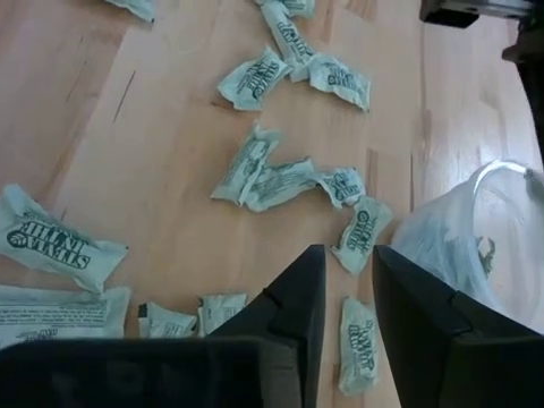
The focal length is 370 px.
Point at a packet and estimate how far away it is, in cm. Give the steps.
Pixel: (373, 214)
Endpoints: (343, 266), (379, 201)
Size in the image = sqrt((379 - 343)^2 + (266 - 201)^2) = 74 px
Actual size ≈ 5.3 cm
Distance from the camera = focal length * actual size / size in the image = 370 * 5.3 / 74 = 26.5 cm
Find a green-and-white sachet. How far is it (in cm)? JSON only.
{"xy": [15, 231], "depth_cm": 15.7}
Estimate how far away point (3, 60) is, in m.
0.181
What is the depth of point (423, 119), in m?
0.328
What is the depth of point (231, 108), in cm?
23.6
